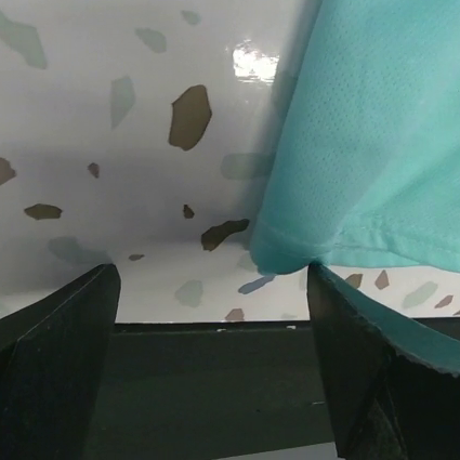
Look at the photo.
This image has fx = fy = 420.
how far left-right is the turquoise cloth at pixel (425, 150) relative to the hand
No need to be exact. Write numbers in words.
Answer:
Right: seventy-seven millimetres.
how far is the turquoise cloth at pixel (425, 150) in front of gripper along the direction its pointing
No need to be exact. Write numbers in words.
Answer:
Thirty-three millimetres.
